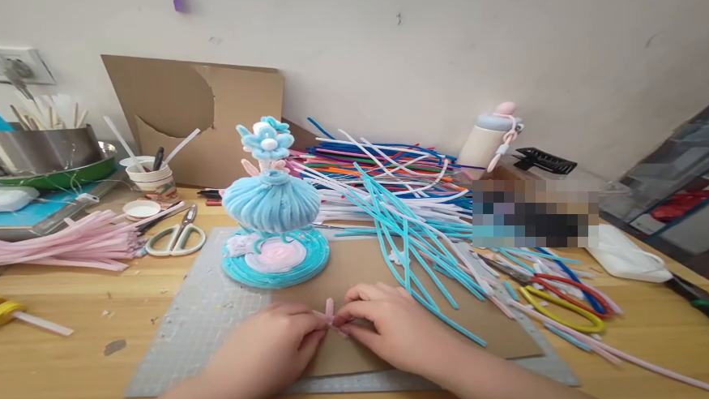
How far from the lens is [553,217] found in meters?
0.589

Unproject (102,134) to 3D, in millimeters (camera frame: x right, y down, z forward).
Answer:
(-531, -183, 482)

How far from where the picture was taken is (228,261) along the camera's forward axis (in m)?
0.336

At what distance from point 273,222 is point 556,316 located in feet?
1.281

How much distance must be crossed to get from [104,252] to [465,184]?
2.425 feet

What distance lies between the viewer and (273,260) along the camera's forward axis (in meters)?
0.339

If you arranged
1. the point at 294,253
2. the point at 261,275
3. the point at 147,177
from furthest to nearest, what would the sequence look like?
the point at 147,177
the point at 294,253
the point at 261,275

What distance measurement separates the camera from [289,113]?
0.545 meters

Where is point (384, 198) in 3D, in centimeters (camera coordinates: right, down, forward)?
(4.9, -0.2, 46.2)

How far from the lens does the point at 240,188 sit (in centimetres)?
23.4

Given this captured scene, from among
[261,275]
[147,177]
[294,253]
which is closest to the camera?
[261,275]

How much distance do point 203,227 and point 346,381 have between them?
0.361 meters

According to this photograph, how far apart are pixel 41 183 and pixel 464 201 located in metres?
0.742

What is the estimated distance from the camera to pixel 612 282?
0.439 m

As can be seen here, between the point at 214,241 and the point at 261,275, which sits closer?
the point at 261,275

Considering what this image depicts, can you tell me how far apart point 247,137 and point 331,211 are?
0.314 m

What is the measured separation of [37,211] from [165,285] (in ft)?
0.941

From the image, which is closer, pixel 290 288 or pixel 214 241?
pixel 290 288

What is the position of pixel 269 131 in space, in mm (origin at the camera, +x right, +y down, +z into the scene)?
(-71, -74, 209)

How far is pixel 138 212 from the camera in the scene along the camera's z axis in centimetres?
41.0

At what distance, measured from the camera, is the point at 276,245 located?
0.372 metres

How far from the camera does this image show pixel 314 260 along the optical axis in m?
0.355

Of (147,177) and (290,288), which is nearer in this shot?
(290,288)
